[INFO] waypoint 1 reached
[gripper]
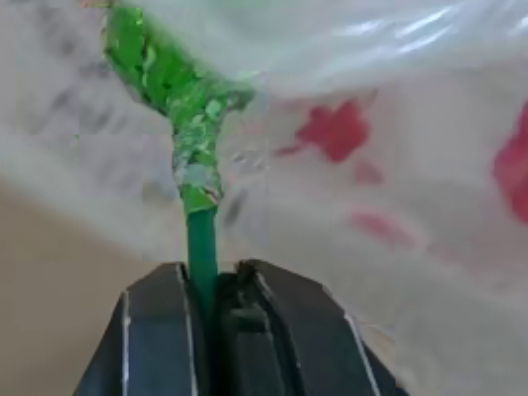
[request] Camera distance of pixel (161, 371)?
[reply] Around 7 centimetres
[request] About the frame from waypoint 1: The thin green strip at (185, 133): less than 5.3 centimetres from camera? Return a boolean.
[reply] False
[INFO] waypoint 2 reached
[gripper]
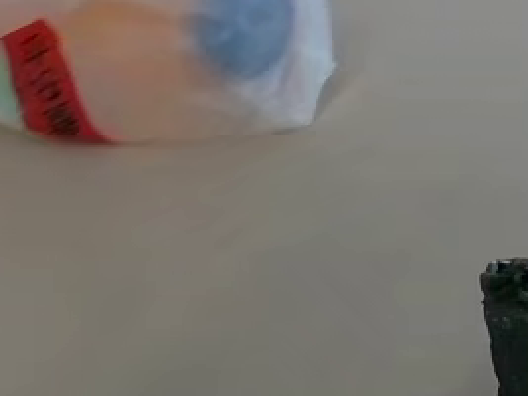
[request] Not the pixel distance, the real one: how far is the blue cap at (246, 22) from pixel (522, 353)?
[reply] Around 14 centimetres
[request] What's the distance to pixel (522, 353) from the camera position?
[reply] Around 10 centimetres
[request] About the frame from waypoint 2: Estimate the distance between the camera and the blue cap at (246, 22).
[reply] Around 21 centimetres
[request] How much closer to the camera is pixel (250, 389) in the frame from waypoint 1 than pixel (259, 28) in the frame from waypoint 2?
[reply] 14 centimetres
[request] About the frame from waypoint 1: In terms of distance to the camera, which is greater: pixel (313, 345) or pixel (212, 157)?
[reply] Pixel (212, 157)
